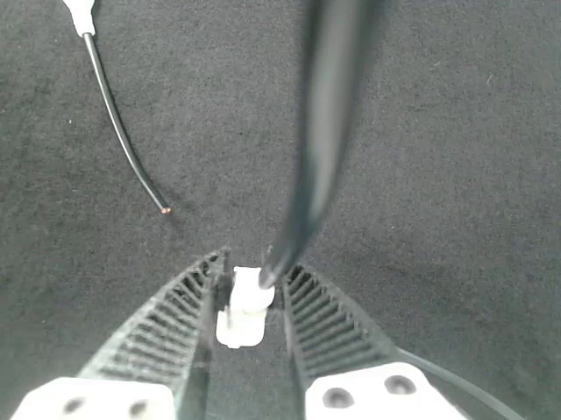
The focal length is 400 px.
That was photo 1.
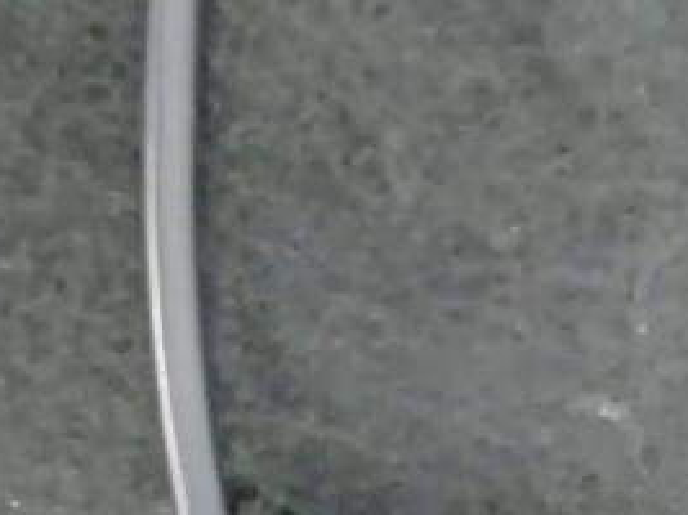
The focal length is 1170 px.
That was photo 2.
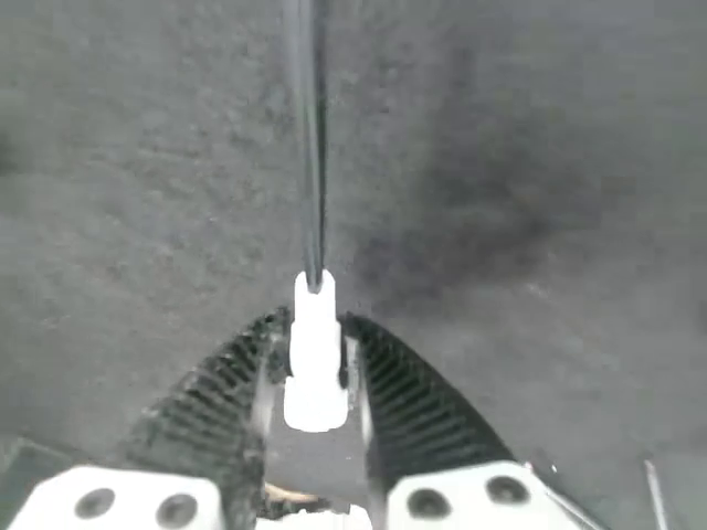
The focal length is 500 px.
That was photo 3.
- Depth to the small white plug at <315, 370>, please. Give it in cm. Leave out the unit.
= 11.9
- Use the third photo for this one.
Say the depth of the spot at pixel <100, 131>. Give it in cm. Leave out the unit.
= 11.2
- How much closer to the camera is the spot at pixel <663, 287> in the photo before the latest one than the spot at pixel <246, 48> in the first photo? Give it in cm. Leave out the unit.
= 12.2
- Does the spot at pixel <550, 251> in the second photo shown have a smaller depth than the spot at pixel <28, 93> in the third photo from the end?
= Yes.
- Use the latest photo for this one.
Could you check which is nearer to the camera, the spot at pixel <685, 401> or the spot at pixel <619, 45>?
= spot at pixel <619, 45>
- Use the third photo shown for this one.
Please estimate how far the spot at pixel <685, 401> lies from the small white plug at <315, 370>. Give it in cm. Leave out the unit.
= 12.6
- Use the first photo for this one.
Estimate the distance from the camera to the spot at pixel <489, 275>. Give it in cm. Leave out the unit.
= 20.5
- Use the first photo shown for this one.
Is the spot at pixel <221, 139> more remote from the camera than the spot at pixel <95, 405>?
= Yes.
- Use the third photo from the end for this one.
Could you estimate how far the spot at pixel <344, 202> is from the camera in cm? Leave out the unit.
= 21.2
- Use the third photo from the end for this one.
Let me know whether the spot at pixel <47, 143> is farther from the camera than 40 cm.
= No.
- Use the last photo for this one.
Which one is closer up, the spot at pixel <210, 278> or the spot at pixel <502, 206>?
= spot at pixel <502, 206>
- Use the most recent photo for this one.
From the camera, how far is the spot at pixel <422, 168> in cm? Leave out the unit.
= 11.0
